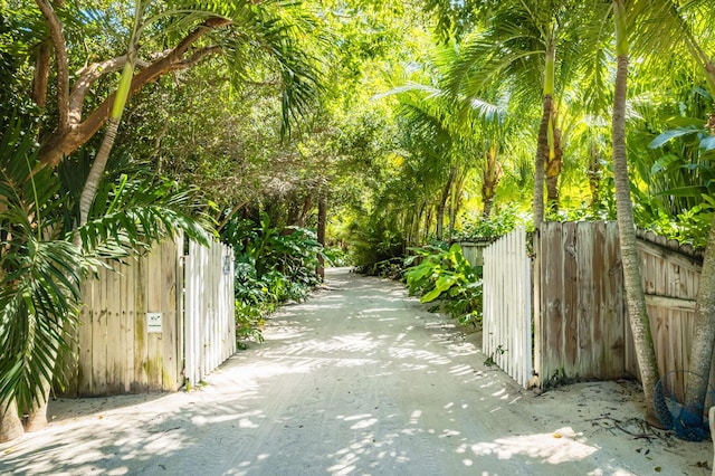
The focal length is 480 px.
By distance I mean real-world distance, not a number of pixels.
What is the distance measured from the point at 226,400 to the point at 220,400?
5 centimetres

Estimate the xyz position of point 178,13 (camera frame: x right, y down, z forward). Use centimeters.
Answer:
(-179, -224, 480)

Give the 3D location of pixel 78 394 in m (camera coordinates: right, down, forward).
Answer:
(-2.82, 1.59, 4.87)

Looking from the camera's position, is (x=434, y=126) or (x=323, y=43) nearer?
(x=323, y=43)

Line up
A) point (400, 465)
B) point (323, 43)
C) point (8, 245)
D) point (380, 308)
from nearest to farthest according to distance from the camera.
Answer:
point (400, 465) → point (8, 245) → point (323, 43) → point (380, 308)

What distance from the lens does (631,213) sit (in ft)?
13.0

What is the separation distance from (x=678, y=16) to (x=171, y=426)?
5.53m

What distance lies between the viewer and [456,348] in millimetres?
7207

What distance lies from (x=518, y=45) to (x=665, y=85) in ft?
5.93

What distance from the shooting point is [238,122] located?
8.54 m

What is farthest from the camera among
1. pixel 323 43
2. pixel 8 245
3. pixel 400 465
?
pixel 323 43

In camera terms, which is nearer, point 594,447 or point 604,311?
point 594,447

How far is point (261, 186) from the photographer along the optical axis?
10.0 meters

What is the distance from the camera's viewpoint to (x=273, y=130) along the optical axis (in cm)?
957

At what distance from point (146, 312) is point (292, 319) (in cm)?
557

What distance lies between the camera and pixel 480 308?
8336 mm

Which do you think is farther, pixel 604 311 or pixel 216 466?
pixel 604 311

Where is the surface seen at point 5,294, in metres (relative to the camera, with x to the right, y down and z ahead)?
(-2.38, 0.38, 3.25)

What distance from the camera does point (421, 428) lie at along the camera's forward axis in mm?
4035

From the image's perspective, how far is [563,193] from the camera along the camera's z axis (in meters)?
20.9

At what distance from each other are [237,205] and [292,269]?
446cm

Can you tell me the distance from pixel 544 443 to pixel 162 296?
12.4ft

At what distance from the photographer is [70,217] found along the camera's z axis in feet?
13.8
